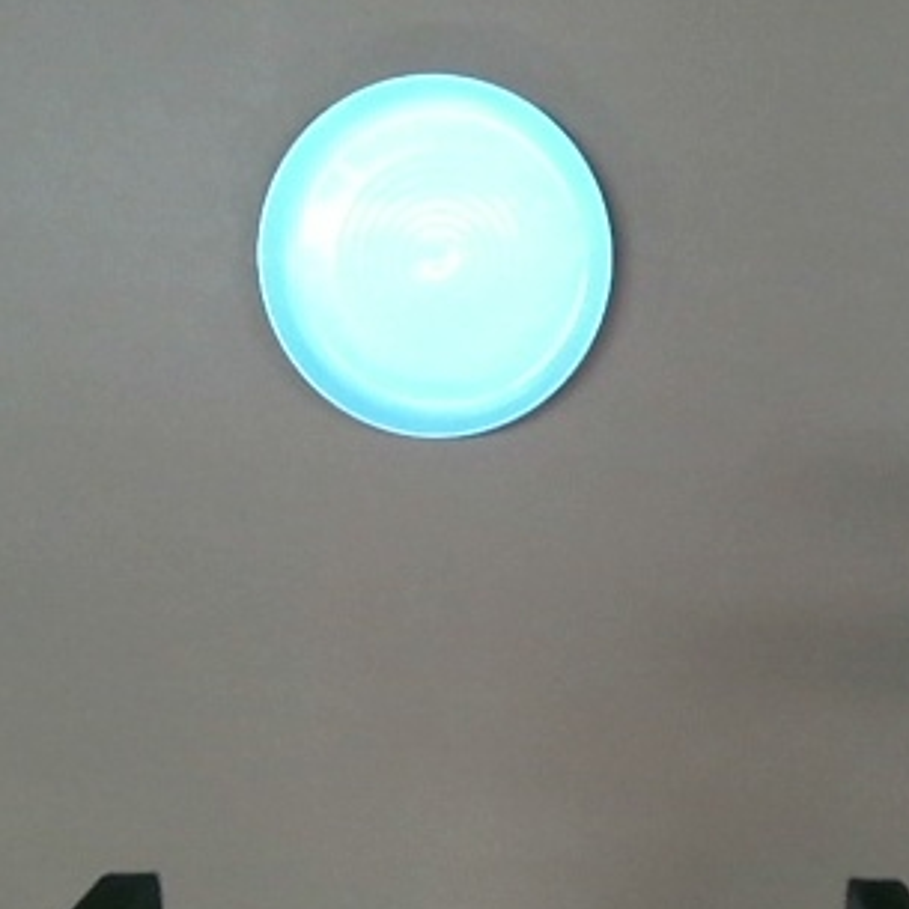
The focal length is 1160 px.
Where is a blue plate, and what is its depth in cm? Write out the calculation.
Location: (436, 233)
Opposite edges: (436, 75), (436, 436)
Size in pixels = 436 − 75 = 361 px
Actual size ≈ 18.4 cm
Distance from the camera = focal length × actual size / size in pixels = 1160 × 18.4 / 361 = 59.1 cm
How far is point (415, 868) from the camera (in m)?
0.675
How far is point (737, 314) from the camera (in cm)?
61.2
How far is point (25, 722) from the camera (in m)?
0.672
